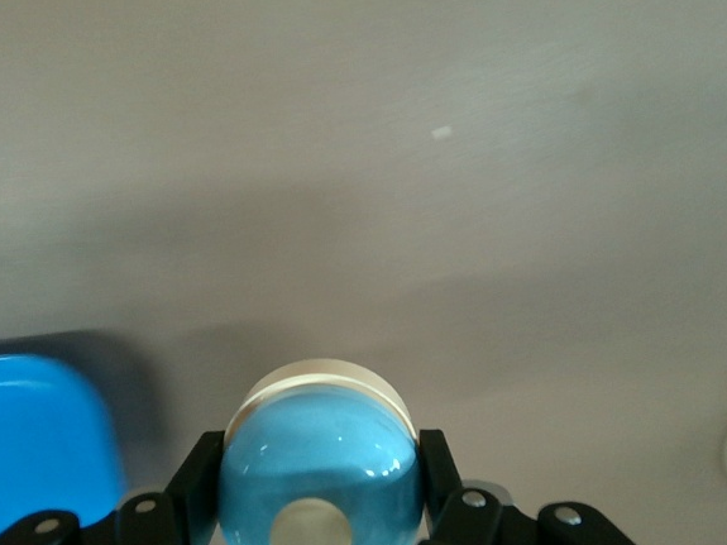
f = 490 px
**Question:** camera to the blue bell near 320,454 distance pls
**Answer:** Roughly 12.4 cm from the viewpoint.

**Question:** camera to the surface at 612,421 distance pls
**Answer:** Roughly 27.5 cm from the viewpoint.

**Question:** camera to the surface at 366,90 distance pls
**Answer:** Roughly 23.1 cm from the viewpoint.

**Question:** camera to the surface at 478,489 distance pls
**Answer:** Roughly 11.5 cm from the viewpoint.

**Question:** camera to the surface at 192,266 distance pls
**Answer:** Roughly 24.1 cm from the viewpoint.

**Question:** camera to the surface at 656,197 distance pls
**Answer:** Roughly 25.2 cm from the viewpoint.

